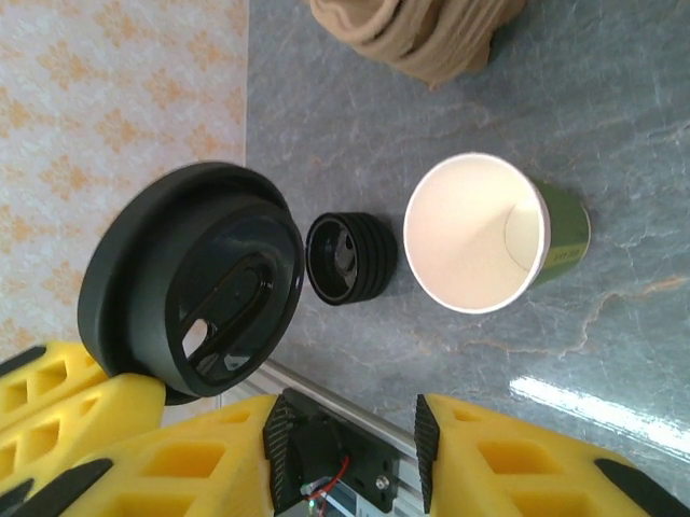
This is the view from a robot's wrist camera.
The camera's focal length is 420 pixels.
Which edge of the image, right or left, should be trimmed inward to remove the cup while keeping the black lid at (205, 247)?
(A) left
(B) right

(B) right

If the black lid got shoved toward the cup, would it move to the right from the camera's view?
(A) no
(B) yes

(B) yes

